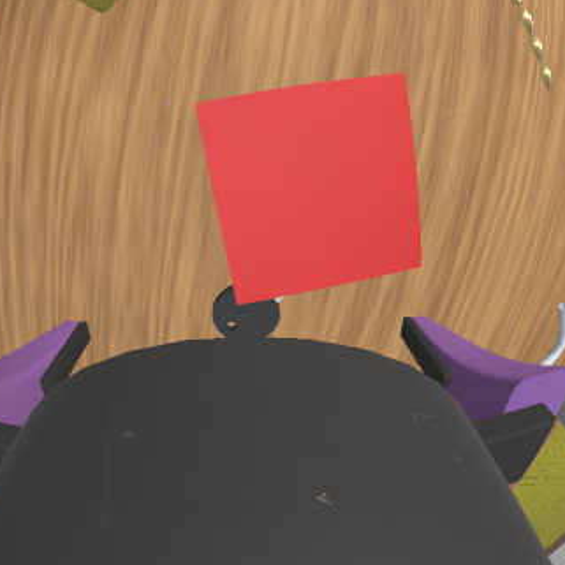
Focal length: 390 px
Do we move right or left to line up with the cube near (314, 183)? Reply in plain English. The cube near (314, 183) lies to the gripper's right.
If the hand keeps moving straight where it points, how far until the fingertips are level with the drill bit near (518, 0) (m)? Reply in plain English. The gripper's remaining advance to be level with the drill bit near (518, 0) is 0.042 m.
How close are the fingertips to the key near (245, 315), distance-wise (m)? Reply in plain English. The Euclidean distance from the gripper fingertips to the key near (245, 315) is 0.039 m.
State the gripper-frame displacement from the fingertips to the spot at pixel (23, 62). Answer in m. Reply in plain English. The hand-frame displacement from the fingertips to the spot at pixel (23, 62) is 0.080 m left, 0.080 m up and 0.040 m forward.
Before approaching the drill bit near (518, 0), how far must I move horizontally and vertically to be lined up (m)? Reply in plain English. Centering the claw on the drill bit near (518, 0) means moving it 0.110 m right and 0.113 m up.
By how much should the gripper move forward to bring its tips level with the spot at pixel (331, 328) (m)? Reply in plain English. The approach depth from the fingertips to the spot at pixel (331, 328) is about 0.041 m.
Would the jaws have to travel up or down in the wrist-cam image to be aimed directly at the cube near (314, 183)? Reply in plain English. Going by the hand-eye camera, the hand must shift toward the cube near (314, 183) up.
